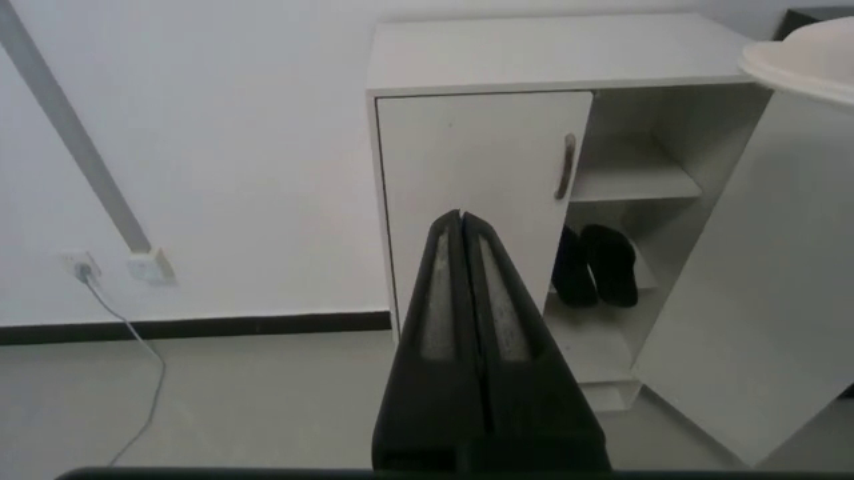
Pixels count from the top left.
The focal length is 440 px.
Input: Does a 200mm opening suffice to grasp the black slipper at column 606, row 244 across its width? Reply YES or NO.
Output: YES
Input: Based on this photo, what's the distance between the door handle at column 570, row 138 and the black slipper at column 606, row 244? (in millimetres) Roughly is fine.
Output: 459
